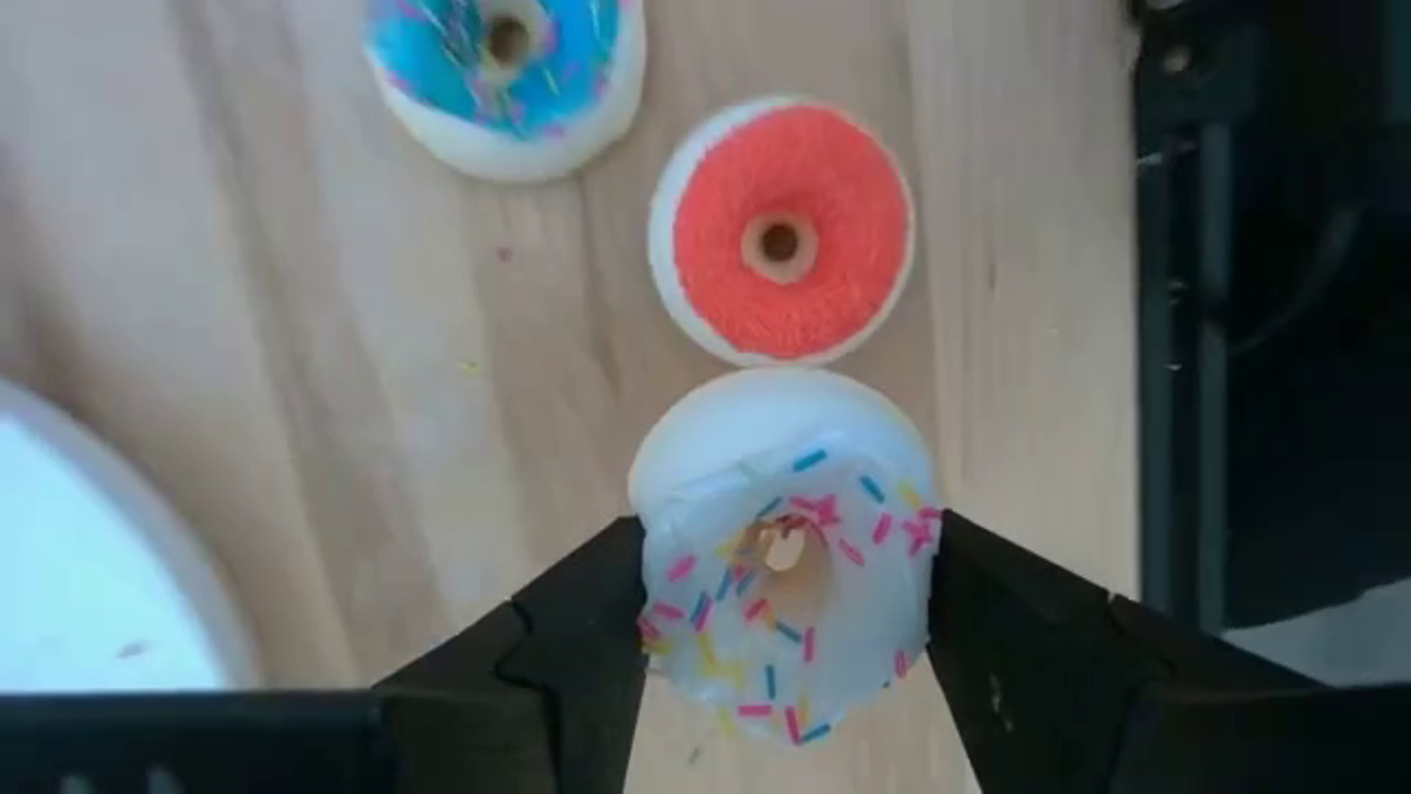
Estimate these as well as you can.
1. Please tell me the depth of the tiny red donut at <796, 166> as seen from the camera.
Roughly 0.125 metres.
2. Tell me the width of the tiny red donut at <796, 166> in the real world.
roughly 0.045 metres
